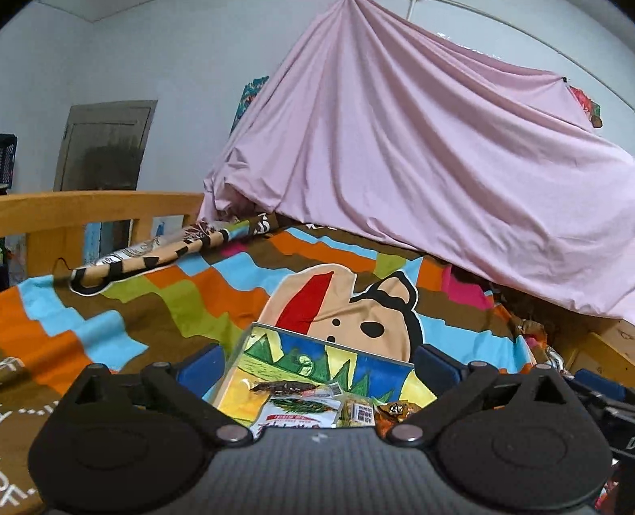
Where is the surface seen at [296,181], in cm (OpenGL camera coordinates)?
(-6.1, 22.1, -84.4)

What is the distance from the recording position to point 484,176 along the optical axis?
24.60 inches

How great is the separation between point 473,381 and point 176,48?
1640 mm

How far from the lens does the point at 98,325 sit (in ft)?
0.819

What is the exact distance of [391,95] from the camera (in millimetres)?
771

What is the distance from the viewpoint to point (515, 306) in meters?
0.656

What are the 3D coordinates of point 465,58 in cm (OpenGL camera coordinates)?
(51.2, 71.0, -78.0)

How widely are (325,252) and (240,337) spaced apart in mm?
285

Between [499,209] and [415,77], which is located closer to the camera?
[499,209]

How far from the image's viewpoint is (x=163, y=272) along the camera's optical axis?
45.0 cm

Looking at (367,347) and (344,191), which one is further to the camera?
(344,191)

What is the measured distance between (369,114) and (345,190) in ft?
0.862

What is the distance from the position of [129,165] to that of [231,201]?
88.6cm

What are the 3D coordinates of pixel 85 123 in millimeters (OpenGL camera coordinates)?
(-1394, 833, -1256)

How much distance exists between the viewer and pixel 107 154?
123.5 centimetres

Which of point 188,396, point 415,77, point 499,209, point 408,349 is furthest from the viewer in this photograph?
point 415,77

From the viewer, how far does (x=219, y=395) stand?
315 millimetres

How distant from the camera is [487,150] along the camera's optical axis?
2.101ft

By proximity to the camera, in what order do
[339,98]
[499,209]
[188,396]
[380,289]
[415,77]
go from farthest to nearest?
[339,98]
[415,77]
[499,209]
[380,289]
[188,396]

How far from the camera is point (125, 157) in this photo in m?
1.206

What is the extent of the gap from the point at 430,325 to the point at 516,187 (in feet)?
1.335

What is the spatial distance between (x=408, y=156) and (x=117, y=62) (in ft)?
5.606

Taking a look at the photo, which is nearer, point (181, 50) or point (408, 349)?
point (408, 349)
